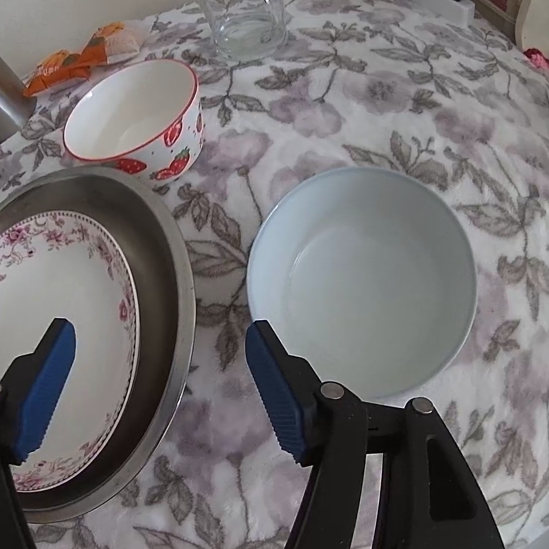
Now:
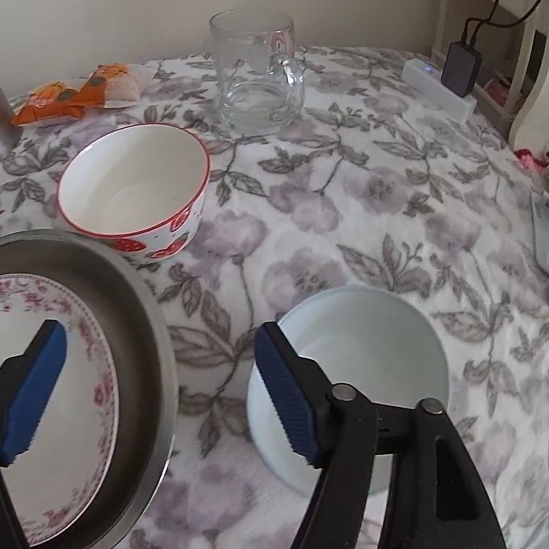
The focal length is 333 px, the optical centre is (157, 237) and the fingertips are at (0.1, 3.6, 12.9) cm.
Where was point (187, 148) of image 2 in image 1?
[177, 74]
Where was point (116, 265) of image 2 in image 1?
[127, 185]
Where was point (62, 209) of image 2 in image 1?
[69, 150]
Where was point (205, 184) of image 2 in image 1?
[196, 101]
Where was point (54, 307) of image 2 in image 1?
[73, 238]
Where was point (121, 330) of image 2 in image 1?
[139, 246]
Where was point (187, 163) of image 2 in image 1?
[182, 90]
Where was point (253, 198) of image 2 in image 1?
[254, 115]
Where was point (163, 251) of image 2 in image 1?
[167, 171]
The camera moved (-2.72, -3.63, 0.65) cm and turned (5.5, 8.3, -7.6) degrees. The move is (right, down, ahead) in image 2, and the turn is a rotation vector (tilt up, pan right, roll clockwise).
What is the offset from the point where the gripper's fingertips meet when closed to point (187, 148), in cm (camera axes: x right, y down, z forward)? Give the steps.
Same point in image 1: (177, 74)
Lens distortion: too large to triangulate
Estimated depth ≈ 25.2 cm
Right of the camera ≈ 2.4 cm
Down from the camera ≈ -6.9 cm
From the fingertips = (right, down, depth) − fingertips = (2.4, -6.9, 25.2) − (0.1, 3.6, 12.9) = (2.3, -10.5, 12.3) cm
Between the fingers? no
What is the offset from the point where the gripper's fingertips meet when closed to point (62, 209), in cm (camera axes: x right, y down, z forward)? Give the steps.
Same point in image 1: (69, 150)
Lens distortion: too large to triangulate
Estimated depth ≈ 22.9 cm
Right of the camera ≈ -6.7 cm
Down from the camera ≈ -1.9 cm
From the fingertips = (right, down, depth) − fingertips = (-6.7, -1.9, 22.9) − (0.1, 3.6, 12.9) = (-6.8, -5.5, 10.0) cm
Between the fingers? no
